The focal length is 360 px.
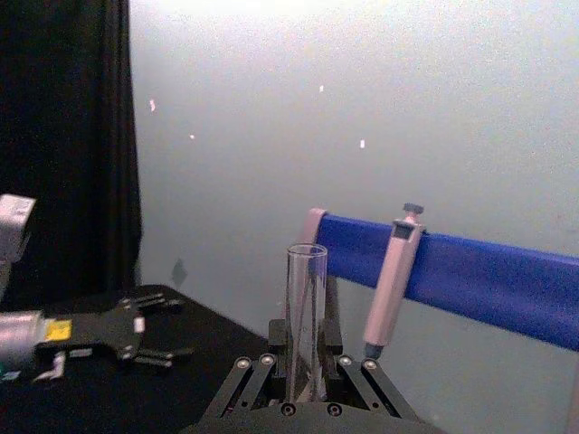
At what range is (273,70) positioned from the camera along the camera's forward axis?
62.1cm

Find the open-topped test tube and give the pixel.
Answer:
(307,308)

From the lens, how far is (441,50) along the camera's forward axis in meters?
0.43

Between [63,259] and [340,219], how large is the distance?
0.83 m

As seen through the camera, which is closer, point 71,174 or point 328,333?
point 328,333

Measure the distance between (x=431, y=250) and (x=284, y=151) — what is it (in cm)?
34.3

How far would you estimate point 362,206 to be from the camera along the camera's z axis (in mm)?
520

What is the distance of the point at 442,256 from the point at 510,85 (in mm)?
210

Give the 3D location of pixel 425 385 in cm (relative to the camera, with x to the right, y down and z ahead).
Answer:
(18.4, 22.5, 47.1)

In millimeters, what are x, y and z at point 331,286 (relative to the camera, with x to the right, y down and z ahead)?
(59, 91, 473)

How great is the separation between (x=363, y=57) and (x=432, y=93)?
0.395ft

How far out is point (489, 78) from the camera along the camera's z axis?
1.299ft

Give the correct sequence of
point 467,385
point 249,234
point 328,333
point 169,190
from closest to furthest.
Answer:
1. point 328,333
2. point 467,385
3. point 249,234
4. point 169,190

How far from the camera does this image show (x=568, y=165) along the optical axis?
0.35 metres

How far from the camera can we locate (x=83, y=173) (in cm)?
94.1

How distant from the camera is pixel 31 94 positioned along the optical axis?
0.84 metres

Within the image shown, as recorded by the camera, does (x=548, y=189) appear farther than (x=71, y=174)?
No

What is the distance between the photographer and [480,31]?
0.40m
